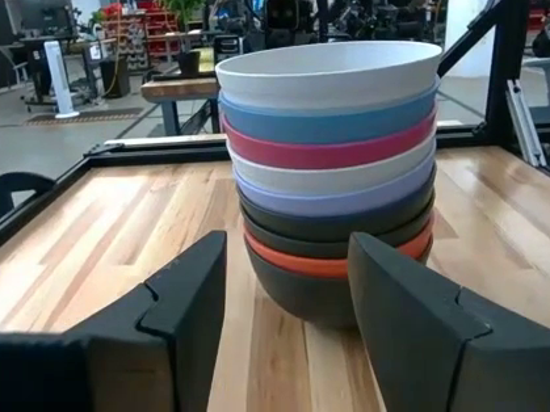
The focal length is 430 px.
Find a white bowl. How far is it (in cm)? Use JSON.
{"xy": [330, 76], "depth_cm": 23.1}
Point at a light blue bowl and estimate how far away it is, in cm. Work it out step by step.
Location: (298, 127)
Edge pixels: (230, 124), (431, 108)
Apparent size = √((431 - 230)² + (124 - 108)²) = 202 px
Physical size ≈ 12.6 cm
Depth = focal length × physical size / apparent size = 430 × 12.6 / 202 = 26.8 cm
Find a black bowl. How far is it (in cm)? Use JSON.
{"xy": [310, 228], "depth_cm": 27.3}
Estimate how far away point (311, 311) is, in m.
0.30
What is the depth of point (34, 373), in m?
0.04
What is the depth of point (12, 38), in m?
5.89
